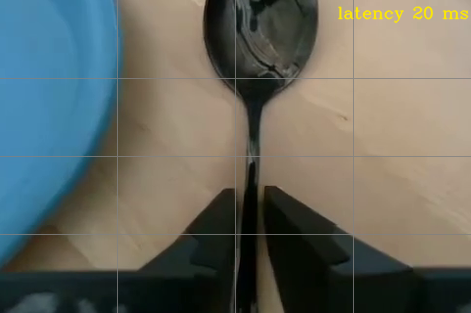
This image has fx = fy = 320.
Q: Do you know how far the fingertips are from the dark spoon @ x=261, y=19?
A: Approximately 6.0 centimeters.
